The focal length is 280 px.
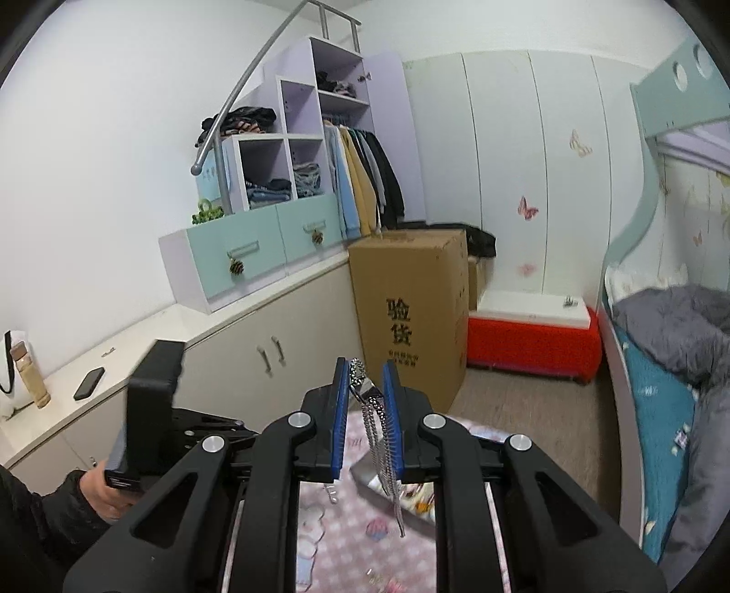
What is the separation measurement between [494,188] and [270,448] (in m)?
1.67

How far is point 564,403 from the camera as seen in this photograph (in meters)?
1.11

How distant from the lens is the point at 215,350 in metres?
0.75

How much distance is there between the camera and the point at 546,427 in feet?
3.37

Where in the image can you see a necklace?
(381, 438)

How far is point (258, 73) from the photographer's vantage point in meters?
1.18

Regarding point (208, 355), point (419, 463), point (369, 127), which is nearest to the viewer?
point (419, 463)

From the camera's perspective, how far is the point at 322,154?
48.00 inches

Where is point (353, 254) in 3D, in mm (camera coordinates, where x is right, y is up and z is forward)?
(-44, 180, 1189)

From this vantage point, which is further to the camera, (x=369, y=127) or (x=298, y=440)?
(x=369, y=127)

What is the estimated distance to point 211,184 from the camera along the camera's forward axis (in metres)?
0.96

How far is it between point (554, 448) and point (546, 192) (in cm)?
129.6

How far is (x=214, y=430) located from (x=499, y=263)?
1.68 meters

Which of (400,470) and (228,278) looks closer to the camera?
(400,470)

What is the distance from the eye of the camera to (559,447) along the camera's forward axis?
89.4 cm

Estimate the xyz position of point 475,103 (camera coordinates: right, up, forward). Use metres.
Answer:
(0.628, 1.090, 1.222)

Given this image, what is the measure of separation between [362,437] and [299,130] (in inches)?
53.67

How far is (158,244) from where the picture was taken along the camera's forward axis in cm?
96.5
